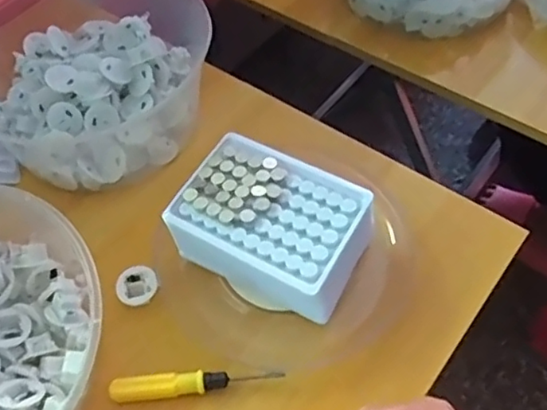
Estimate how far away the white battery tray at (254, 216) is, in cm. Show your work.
Edges: (181, 187), (352, 273)
True size ≈ 14.6 cm
Size in pixels = √((352 - 181)² + (273 - 187)²) = 191 px
Focal length ≈ 600 px
Distance = focal length × true size / size in pixels = 600 × 14.6 / 191 = 45.9 cm
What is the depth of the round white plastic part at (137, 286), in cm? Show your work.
Edges: (115, 286), (158, 286)
True size ≈ 3.4 cm
Size in pixels = 158 - 115 = 43 px
Distance = focal length × true size / size in pixels = 600 × 3.4 / 43 = 47.4 cm
